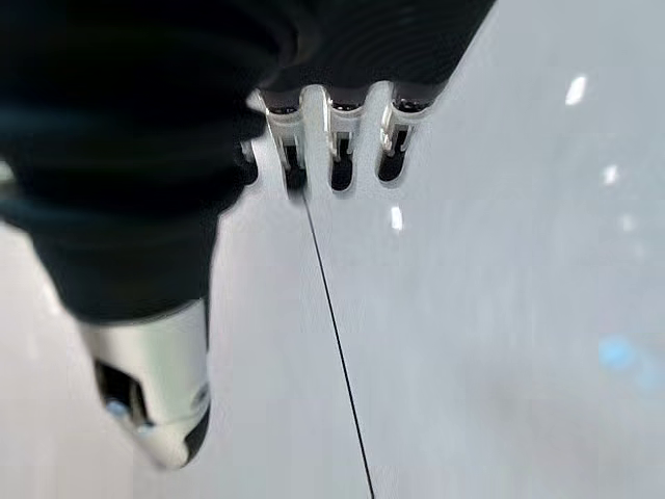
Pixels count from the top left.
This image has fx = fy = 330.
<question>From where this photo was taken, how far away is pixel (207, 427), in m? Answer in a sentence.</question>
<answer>Pixel (207, 427) sits 0.118 m from the camera.</answer>
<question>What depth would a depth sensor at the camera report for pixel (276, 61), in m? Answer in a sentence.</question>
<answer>The depth at pixel (276, 61) is 0.064 m.</answer>
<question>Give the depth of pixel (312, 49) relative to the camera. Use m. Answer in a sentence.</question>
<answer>The image puts pixel (312, 49) at a depth of 0.072 m.</answer>
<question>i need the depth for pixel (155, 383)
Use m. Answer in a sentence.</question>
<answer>In this image, the depth of pixel (155, 383) is roughly 0.079 m.</answer>
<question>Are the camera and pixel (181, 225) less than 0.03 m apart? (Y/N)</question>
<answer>N</answer>
